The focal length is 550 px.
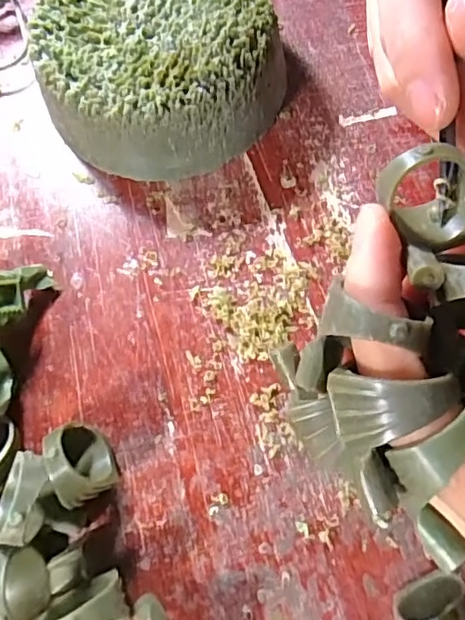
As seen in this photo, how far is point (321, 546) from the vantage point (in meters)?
0.197

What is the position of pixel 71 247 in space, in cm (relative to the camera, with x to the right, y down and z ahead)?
(-6.5, -2.8, 23.4)

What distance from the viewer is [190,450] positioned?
0.684ft

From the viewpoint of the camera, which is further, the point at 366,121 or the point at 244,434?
the point at 366,121

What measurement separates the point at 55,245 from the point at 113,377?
61 mm

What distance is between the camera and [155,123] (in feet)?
0.680

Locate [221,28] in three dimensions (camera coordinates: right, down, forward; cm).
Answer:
(-0.5, -11.3, 20.5)

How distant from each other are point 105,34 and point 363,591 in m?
0.220

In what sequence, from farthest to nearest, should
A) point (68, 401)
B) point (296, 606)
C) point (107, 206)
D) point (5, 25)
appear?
point (5, 25) → point (107, 206) → point (68, 401) → point (296, 606)

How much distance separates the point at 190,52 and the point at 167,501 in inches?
6.41

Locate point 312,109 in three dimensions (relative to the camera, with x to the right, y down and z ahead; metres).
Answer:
(0.037, -0.095, 0.245)

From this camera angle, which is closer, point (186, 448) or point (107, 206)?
point (186, 448)

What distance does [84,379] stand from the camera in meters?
0.219

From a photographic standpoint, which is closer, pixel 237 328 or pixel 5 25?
pixel 237 328

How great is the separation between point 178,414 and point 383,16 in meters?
0.152

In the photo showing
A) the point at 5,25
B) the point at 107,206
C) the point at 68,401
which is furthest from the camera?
the point at 5,25

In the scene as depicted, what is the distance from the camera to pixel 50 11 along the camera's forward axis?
8.55 inches

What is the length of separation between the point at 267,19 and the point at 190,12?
3.2 cm

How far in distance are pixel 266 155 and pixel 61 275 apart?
0.324 ft

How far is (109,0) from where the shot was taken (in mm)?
213

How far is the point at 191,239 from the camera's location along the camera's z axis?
0.231 metres

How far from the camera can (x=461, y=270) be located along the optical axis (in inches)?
4.45

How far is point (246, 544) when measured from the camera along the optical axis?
0.199 metres
